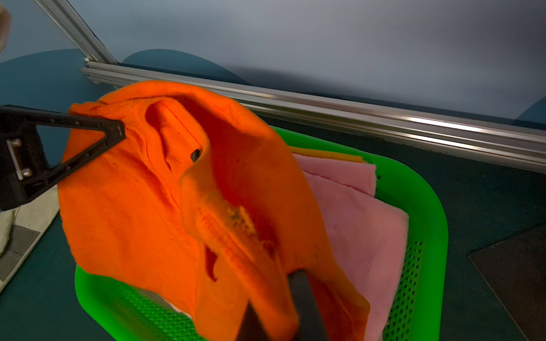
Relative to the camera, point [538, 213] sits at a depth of 32.4 cm.
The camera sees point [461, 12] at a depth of 23.8 cm.
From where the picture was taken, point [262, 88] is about 41.9 cm away.
